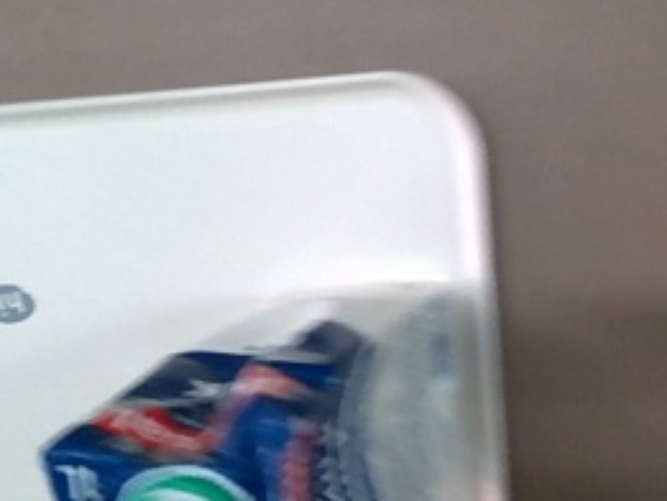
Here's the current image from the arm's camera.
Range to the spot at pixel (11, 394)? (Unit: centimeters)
43.7 cm.
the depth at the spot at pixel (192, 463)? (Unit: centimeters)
23.2 cm.
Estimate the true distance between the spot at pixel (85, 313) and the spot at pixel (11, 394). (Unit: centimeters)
5.1 cm.
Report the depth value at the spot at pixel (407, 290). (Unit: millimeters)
387 mm.
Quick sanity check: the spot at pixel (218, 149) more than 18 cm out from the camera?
Yes.
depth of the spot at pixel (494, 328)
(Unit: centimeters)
38.5 cm.
